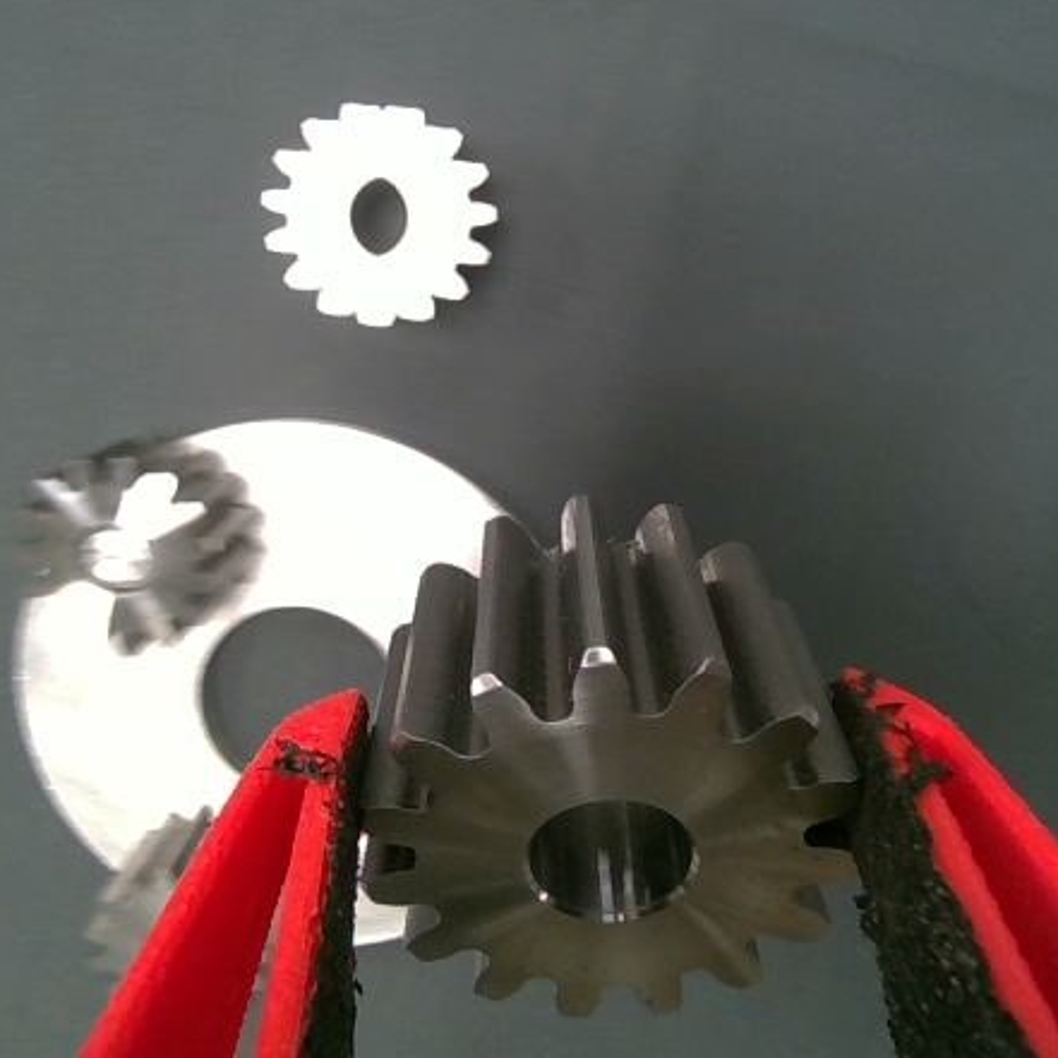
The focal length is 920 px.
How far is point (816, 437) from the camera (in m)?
0.208
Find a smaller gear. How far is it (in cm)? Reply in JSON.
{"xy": [157, 524], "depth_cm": 20.1}
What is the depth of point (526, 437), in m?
0.208
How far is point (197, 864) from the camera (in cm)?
7.0
